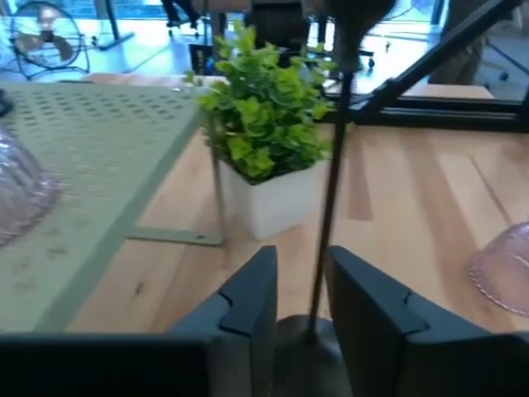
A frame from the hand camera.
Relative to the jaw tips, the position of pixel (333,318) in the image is lower.
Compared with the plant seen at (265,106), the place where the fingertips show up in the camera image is lower.
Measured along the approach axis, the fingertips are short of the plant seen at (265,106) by 0.15 m.
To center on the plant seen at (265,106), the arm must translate left.
